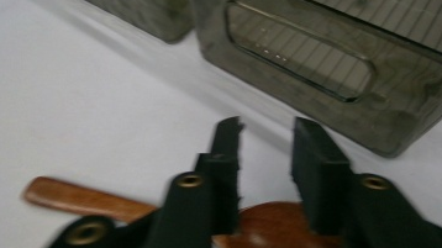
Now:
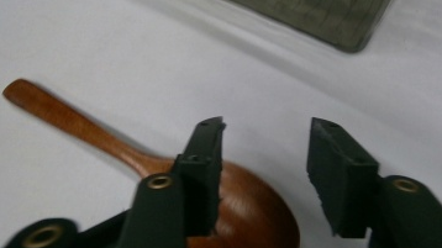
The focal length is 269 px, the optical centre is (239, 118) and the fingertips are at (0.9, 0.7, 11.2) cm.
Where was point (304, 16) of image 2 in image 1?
[342, 119]
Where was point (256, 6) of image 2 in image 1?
[291, 102]
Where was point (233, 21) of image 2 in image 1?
[267, 112]
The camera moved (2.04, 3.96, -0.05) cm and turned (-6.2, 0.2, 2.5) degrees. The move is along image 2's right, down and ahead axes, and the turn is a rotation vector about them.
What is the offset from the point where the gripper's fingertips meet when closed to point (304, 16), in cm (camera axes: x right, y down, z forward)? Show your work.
In image 1: (342, 119)
Lens distortion: small
With the camera's turn undone = (342, 119) rotated by (6.2, -0.2, -2.5) degrees = (341, 85)
Parallax in y = 85 - 16 = 69 px
Pixels from centre = 85 - 118 = -33 px
Depth = (focal length · move down - pixels from centre · move ahead) / parallax = (269 · 3.96 - (-33) · (-0.05)) / 69 = (1065.24 - 1.65) / 69 = 1063.59 / 69 = 15.4 cm
Right of the camera = (x - centre x) · depth / focal length = (304 - 239) · 15.4 / 269 = 3.7 cm
Down from the camera = (y - centre y) · depth / focal length = (16 - 118) · 15.4 / 269 = -5.8 cm
From the fingertips = (right, down, depth) - fingertips = (3.7, -5.8, 15.4) - (0.9, 0.7, 11.2) = (2.8, -6.5, 4.2) cm
If I closed now, would that point be between the fingertips? no
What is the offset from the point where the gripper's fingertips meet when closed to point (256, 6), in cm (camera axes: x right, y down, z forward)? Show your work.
In image 1: (291, 102)
Lens distortion: small
With the camera's turn undone = (291, 102) rotated by (6.2, -0.2, -2.5) degrees = (289, 70)
Parallax in y = 70 - 6 = 64 px
Pixels from centre = 70 - 118 = -48 px
Depth = (focal length · move down - pixels from centre · move ahead) / parallax = (269 · 3.96 - (-48) · (-0.05)) / 64 = (1065.24 - 2.4) / 64 = 1062.84 / 64 = 16.6 cm
Right of the camera = (x - centre x) · depth / focal length = (256 - 239) · 16.6 / 269 = 1.0 cm
Down from the camera = (y - centre y) · depth / focal length = (6 - 118) · 16.6 / 269 = -6.9 cm
From the fingertips = (right, down, depth) - fingertips = (1.0, -6.9, 16.6) - (0.9, 0.7, 11.2) = (0.1, -7.6, 5.4) cm
If I closed now, would that point be between the fingertips? no
